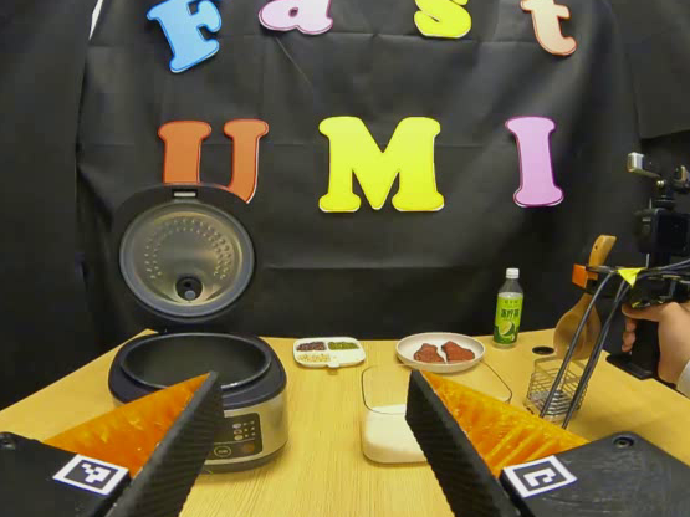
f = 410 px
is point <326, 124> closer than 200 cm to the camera Yes
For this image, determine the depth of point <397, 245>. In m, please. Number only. 1.092
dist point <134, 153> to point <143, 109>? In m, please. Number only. 0.154
